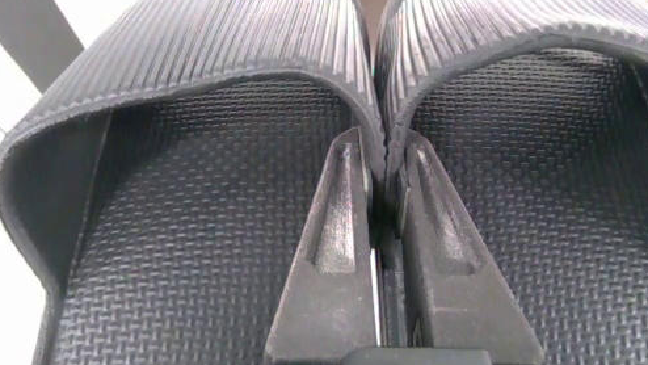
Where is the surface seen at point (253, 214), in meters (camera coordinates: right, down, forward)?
(-0.021, 0.009, 0.131)

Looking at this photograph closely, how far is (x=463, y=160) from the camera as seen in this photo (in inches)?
5.19

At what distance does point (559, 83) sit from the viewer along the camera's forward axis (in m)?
0.130

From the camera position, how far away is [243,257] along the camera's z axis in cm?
12.7

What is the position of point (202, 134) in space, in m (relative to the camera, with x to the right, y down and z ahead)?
(-0.039, -0.016, 0.140)

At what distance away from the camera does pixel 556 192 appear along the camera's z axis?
0.128 metres

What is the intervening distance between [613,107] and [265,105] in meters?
0.109

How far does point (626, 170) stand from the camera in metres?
0.126

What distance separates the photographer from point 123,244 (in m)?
0.135

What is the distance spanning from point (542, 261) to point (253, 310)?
82mm

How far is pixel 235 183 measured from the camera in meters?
0.135

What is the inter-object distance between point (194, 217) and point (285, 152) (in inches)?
1.33

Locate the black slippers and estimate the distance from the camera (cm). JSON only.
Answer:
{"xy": [215, 126], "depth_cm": 14.0}

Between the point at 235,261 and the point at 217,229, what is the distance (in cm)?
1.2

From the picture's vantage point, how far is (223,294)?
0.407ft
